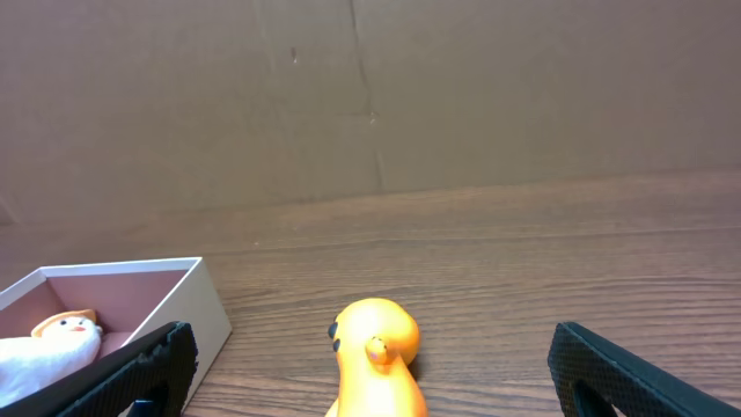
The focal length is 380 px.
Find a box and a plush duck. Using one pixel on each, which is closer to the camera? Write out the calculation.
Box: at (142, 294), depth ≈ 38.8 cm
Plush duck: at (42, 357), depth ≈ 31.8 cm
Comparison: 31.8 < 38.8
Answer: plush duck
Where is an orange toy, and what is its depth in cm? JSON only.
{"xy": [374, 330], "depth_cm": 27.7}
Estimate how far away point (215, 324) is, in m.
0.359
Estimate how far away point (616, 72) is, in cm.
50.6
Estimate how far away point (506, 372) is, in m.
0.294
